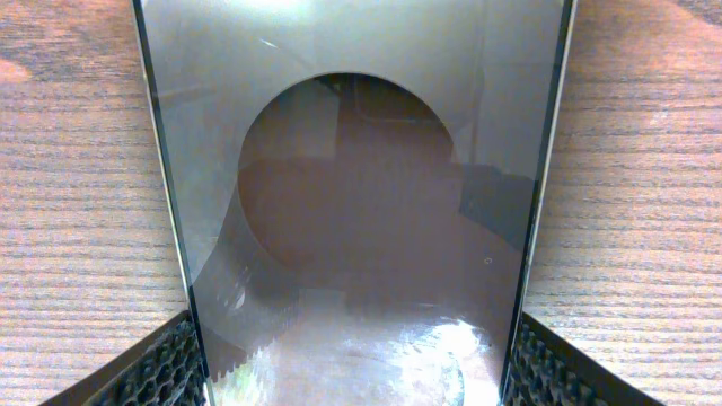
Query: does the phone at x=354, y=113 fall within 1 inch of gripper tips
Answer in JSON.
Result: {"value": false}
